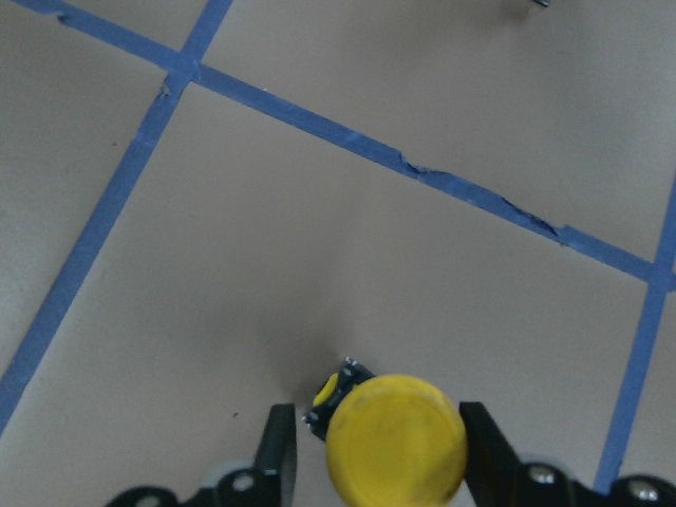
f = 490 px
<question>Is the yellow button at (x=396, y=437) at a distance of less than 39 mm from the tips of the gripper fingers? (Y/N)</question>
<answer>Y</answer>
